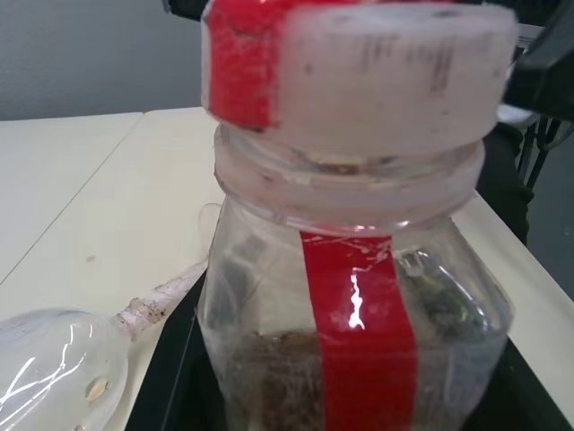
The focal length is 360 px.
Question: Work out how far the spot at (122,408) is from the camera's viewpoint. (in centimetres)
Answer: 18.0 centimetres

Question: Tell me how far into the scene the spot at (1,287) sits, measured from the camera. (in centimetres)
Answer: 26.7 centimetres

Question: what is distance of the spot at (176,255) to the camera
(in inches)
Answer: 11.0 inches

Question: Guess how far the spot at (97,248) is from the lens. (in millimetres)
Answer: 294 millimetres

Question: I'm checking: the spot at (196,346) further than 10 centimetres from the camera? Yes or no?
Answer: no

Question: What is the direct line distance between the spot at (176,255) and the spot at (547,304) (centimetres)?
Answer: 25.9 centimetres

